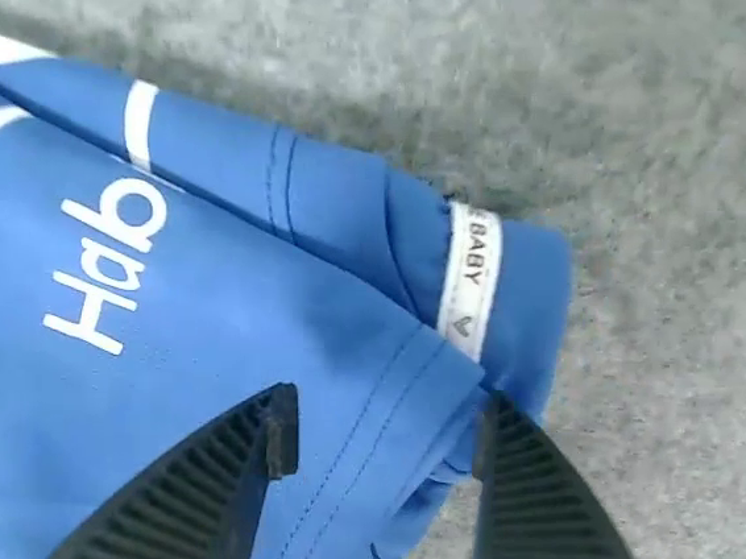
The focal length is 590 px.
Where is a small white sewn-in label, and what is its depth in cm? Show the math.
Pixel: (475, 253)
Opposite edges: (462, 349), (478, 210)
Size in the image = √((478 - 462)² + (349 - 210)²) = 140 px
Physical size ≈ 3.0 cm
Depth = focal length · physical size / size in the image = 590 · 3.0 / 140 = 12.6 cm
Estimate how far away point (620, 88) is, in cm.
13.3
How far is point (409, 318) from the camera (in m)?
0.12
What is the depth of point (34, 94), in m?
0.12
